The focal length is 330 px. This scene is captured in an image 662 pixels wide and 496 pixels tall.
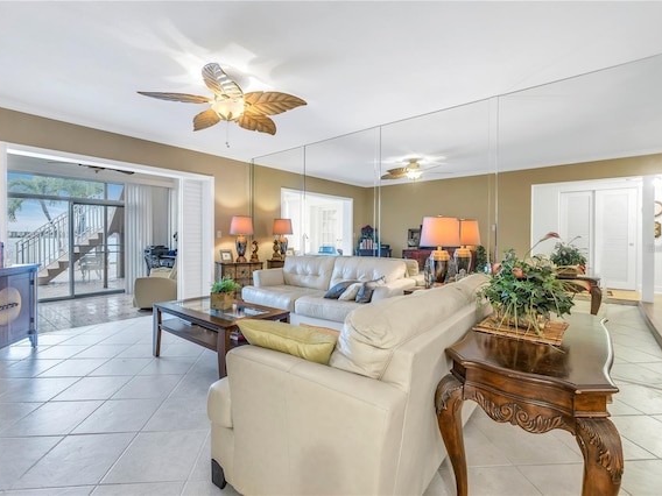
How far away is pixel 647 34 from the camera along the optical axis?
2404 millimetres

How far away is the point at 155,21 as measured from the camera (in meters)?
2.12

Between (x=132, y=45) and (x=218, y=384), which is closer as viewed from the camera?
(x=218, y=384)

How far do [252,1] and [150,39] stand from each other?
88cm

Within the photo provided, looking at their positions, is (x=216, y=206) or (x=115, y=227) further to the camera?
(x=115, y=227)

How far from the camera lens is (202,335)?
283cm

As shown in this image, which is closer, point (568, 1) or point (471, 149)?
point (568, 1)

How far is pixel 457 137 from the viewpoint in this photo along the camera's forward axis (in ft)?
13.8

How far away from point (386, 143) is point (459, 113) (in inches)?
40.4

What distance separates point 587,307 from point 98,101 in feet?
17.8

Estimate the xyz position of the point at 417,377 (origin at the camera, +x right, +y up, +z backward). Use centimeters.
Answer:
(31, -47, -120)

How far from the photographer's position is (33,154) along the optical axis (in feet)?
11.8

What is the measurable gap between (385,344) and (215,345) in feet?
6.10

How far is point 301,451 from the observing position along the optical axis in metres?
1.22

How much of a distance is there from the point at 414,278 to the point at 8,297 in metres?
4.30

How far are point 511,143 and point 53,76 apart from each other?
4.78 metres

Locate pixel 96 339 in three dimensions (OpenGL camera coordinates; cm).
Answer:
(-268, -104, -365)

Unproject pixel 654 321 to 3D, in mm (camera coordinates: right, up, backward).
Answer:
(2993, -688, -3184)

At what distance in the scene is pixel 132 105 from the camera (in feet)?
11.3

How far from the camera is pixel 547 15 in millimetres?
2142

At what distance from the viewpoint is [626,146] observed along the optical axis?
348 cm

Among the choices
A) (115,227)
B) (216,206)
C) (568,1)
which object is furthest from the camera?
(115,227)

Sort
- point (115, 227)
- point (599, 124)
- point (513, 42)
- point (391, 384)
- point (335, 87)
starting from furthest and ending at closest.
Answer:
point (115, 227)
point (599, 124)
point (335, 87)
point (513, 42)
point (391, 384)
